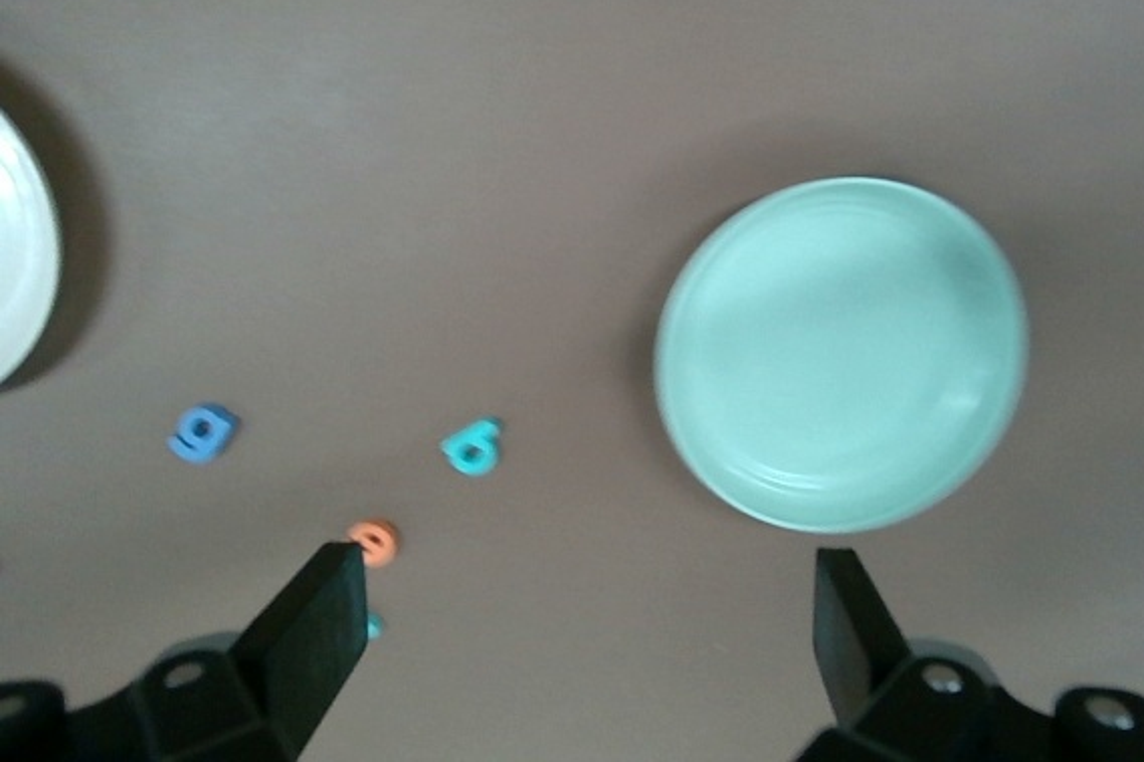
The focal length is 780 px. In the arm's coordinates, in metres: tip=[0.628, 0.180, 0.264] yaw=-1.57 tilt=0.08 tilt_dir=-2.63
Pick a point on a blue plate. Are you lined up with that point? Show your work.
Blue plate: pixel (841, 338)
Going straight down, the gripper lands at: (603, 301)
Gap right in the picture ~ 0.131 m
Gap up in the picture ~ -0.024 m
Picture right, in the arm's axes = (cos(yaw), sin(yaw)) = (cos(-1.57), sin(-1.57)) = (0.001, -1.000)
Picture up, in the arm's axes = (-sin(yaw), cos(yaw)) = (1.000, 0.001)
Move = gap right * picture right + gap up * picture up = 0.131 * (0.001, -1.000) + (-0.024) * (1.000, 0.001) = (-0.024, -0.131) m
Target = tip + move = (0.628, 0.180) + (-0.024, -0.131) = (0.604, 0.049) m
Length of the move = sqrt((-0.024)**2 + (-0.131)**2) = 0.133 m
Lined up (within 0.02 m)? 0.133 >= 0.02, so no
